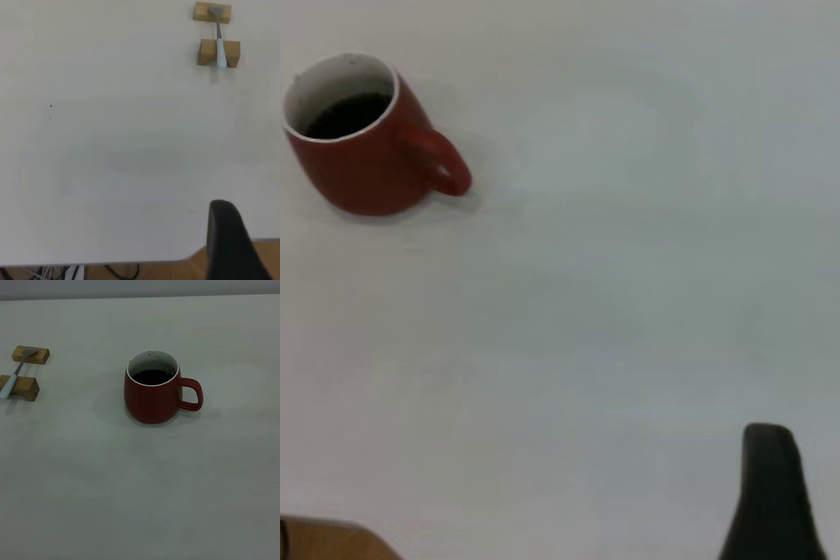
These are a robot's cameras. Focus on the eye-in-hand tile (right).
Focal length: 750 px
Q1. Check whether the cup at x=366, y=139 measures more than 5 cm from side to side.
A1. Yes

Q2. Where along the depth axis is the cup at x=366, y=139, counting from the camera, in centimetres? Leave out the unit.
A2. 50.3

